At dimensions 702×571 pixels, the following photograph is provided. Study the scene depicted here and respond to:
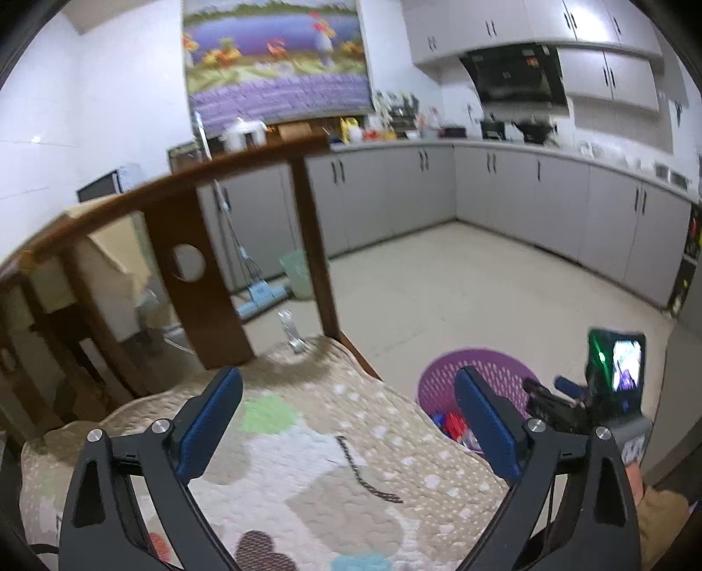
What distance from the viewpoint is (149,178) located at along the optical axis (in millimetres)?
1400

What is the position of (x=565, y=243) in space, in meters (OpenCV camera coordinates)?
(1.501, -0.333, 1.405)

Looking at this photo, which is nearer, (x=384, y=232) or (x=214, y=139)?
(x=214, y=139)

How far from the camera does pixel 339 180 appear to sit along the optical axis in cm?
162.2

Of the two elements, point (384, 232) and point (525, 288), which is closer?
point (525, 288)

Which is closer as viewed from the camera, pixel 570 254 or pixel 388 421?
pixel 388 421

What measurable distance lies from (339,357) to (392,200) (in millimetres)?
1682

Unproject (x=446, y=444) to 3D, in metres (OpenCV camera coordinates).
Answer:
(0.113, 0.178, 0.264)

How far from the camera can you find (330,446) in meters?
0.296

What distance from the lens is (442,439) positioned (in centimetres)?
27.1

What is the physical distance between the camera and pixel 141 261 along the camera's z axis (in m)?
0.511

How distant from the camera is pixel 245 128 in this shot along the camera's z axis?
1.328 m

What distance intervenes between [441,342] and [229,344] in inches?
34.36

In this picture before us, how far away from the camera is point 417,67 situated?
2004mm

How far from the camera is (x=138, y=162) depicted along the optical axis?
4.288ft

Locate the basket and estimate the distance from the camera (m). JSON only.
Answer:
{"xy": [502, 375], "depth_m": 0.409}

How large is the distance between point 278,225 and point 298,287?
433 mm

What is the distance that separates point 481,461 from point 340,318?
105.4 centimetres
